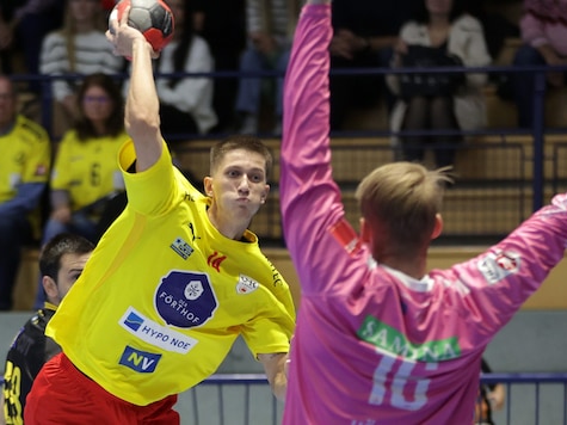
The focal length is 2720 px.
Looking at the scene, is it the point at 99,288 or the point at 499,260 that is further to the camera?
the point at 99,288

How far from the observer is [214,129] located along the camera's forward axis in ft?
66.0

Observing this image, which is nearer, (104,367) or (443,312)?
(443,312)

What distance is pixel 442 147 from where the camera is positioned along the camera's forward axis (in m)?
18.5

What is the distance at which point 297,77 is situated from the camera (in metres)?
6.72

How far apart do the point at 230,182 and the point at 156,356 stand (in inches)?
27.6

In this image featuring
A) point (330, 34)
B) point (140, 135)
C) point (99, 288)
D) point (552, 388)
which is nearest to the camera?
point (330, 34)

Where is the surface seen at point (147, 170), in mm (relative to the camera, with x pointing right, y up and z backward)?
(-425, 132, -8509)

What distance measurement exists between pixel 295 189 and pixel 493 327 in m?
0.68

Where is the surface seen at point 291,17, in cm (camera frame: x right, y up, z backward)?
(6, 146, -2036)

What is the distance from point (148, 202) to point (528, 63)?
427 inches

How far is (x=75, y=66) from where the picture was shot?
66.5 ft

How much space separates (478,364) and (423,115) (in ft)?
38.7

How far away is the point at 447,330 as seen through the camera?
693cm

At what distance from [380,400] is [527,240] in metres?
0.56

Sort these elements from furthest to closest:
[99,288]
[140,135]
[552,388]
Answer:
[552,388], [99,288], [140,135]

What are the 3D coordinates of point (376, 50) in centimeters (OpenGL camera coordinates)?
(70, 121, -2034)

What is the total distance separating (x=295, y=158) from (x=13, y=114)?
12.3 m

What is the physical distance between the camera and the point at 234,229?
33.0 feet

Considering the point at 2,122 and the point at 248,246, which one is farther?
the point at 2,122

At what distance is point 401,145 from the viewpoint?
19.0 metres

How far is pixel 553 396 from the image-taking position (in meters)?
16.2

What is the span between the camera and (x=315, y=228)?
265 inches
